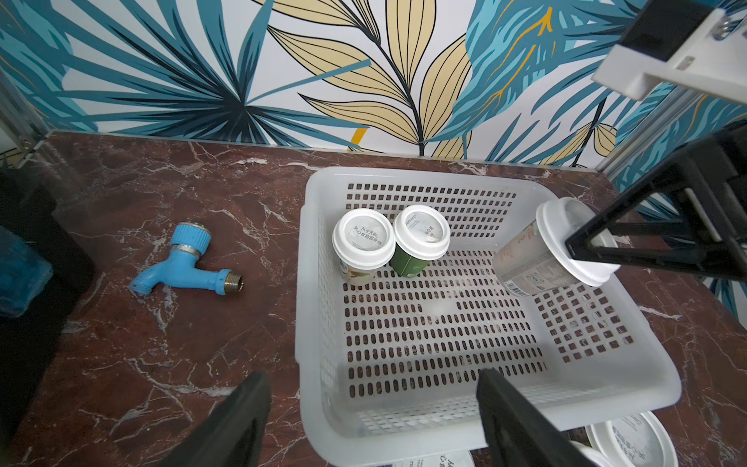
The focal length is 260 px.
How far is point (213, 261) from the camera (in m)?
0.328
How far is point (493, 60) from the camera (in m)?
0.463
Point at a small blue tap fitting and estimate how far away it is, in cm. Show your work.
Location: (181, 266)
Edge pixels: (186, 222), (186, 287)
Apparent span = 287 - 222 = 65 px
Actual span ≈ 7.1 cm
Depth = focal length * actual span / apparent span = 260 * 7.1 / 65 = 28.4 cm
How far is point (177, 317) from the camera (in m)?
0.284
